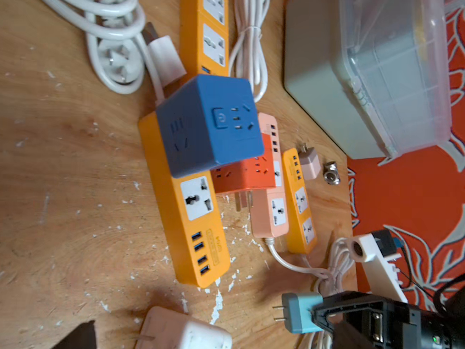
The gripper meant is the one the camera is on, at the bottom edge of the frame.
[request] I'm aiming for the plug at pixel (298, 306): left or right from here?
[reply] Right for the plug at pixel (298, 306).
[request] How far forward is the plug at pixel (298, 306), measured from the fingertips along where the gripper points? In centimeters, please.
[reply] That'd be 14.9 centimeters.
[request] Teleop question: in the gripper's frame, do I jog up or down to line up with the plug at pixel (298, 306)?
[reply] It's down.
